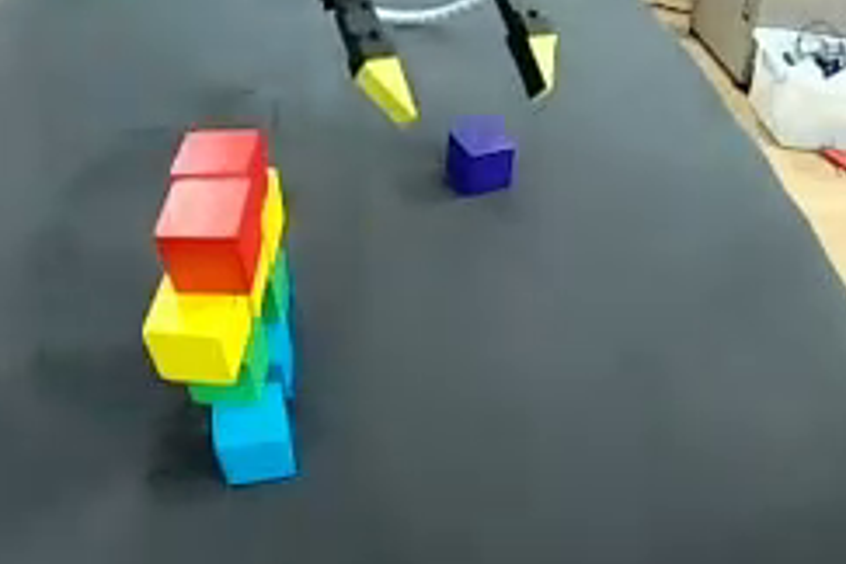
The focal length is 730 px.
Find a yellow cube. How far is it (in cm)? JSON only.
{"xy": [196, 329], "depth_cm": 25.6}
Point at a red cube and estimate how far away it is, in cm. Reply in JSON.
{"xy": [214, 214], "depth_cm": 24.9}
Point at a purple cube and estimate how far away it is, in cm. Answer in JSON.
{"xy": [485, 151], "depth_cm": 40.2}
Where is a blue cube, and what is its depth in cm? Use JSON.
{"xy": [252, 433], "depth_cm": 29.6}
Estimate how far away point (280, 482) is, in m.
0.315
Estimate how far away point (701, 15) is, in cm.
191.8
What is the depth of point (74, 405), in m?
0.345
